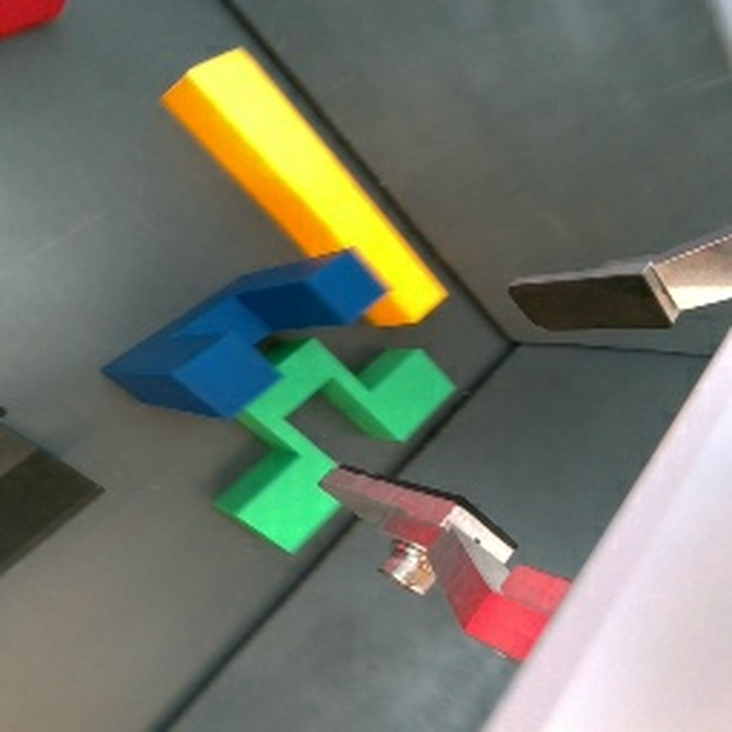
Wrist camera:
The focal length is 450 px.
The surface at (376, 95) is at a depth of 334mm.
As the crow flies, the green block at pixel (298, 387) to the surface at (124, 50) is 232mm.
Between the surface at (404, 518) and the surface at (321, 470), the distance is 203mm.
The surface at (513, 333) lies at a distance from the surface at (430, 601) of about 245mm.
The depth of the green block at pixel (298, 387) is 306mm.
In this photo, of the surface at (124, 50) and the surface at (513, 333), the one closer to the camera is the surface at (124, 50).
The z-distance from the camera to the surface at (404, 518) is 117mm.
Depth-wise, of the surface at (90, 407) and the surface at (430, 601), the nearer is the surface at (90, 407).
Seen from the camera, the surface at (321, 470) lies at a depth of 314mm.
